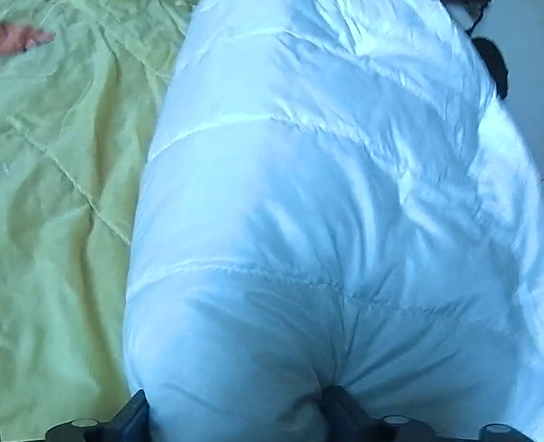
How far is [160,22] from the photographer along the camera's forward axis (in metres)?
0.345

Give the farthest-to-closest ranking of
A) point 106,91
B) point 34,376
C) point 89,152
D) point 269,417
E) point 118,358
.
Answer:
1. point 106,91
2. point 89,152
3. point 118,358
4. point 34,376
5. point 269,417

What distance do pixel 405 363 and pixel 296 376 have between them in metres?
0.039

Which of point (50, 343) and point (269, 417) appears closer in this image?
point (269, 417)

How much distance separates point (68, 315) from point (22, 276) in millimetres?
24

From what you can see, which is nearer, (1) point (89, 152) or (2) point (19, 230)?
(2) point (19, 230)

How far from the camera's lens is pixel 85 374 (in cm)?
15.1

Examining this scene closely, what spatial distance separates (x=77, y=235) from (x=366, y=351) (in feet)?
0.409

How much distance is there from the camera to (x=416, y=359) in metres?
0.140

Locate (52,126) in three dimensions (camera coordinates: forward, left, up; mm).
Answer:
(216, 108, 50)

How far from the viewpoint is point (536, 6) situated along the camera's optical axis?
1749 millimetres

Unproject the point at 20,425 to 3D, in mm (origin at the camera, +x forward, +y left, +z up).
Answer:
(126, 81, -64)

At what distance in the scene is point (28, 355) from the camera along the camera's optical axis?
0.143 metres

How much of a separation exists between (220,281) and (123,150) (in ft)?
0.431

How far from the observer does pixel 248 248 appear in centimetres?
13.3

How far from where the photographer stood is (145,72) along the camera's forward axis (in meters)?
0.289

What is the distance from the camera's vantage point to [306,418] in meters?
0.119

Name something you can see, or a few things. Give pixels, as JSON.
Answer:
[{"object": "padded white garment", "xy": [326, 196]}]
